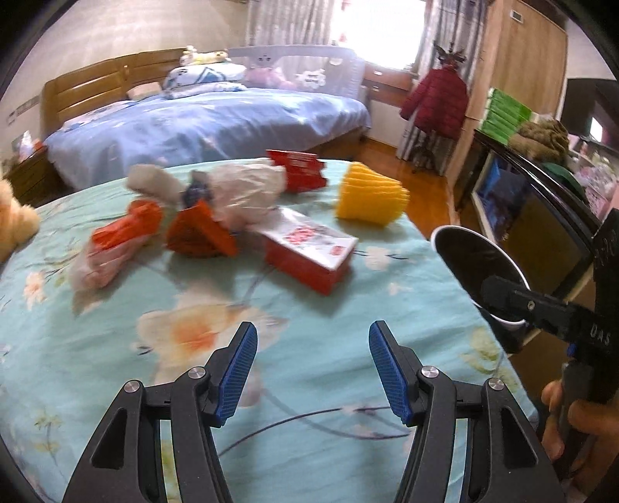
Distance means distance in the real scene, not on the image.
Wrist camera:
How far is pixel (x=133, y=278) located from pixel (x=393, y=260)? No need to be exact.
Somewhere around 281 mm.

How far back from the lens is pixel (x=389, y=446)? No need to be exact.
127 mm, roughly.

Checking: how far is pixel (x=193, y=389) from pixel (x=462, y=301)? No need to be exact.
I get 259 mm.

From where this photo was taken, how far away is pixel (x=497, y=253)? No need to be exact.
About 311 mm from the camera.

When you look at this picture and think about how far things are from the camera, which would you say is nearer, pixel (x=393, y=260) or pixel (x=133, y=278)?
Going with pixel (x=133, y=278).

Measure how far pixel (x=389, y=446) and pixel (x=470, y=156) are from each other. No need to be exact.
roughly 1580 mm

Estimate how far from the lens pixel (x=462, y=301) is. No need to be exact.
Looks like 224 mm.

